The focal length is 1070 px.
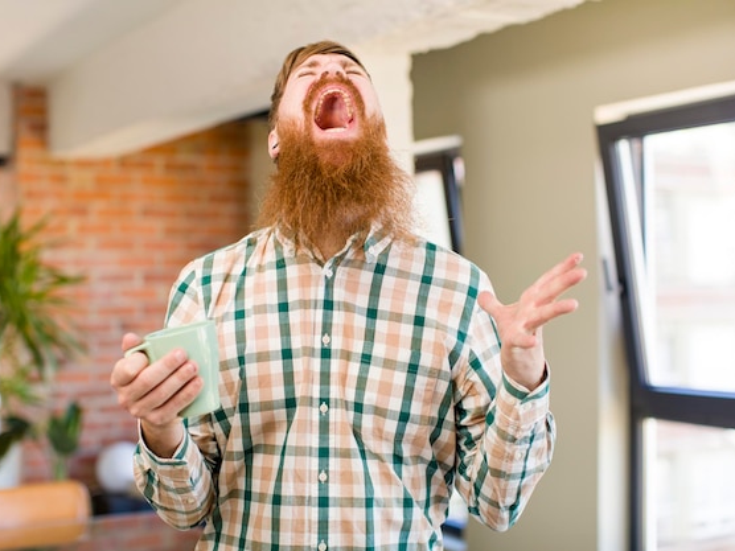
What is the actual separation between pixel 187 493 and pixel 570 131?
231 cm

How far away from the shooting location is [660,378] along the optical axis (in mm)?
3432

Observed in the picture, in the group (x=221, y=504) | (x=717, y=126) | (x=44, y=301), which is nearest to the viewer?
(x=221, y=504)

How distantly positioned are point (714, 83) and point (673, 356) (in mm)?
957

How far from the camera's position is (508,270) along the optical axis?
357 cm

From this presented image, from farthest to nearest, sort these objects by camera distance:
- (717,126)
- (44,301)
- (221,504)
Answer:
(44,301)
(717,126)
(221,504)

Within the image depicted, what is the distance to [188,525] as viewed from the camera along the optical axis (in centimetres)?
146

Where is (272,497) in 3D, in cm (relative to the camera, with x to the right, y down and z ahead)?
(-13, 30, 142)

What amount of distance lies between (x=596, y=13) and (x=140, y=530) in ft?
6.97

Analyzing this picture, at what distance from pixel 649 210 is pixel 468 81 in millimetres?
775

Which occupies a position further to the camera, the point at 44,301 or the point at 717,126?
the point at 44,301

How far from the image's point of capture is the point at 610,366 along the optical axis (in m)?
3.40

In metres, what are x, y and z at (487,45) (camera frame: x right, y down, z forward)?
(0.41, -0.78, 3.62)

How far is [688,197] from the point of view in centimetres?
333

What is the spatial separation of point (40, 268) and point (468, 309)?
4.52 m

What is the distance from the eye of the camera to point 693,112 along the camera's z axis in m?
3.06

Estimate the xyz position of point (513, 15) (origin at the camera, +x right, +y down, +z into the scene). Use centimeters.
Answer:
(38, -68, 280)

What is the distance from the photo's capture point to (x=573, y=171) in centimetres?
339

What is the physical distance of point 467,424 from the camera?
1434 mm

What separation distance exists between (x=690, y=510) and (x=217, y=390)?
8.36ft

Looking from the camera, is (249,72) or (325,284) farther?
(249,72)

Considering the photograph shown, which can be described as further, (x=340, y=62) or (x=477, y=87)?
(x=477, y=87)

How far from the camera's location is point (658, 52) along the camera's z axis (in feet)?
9.88
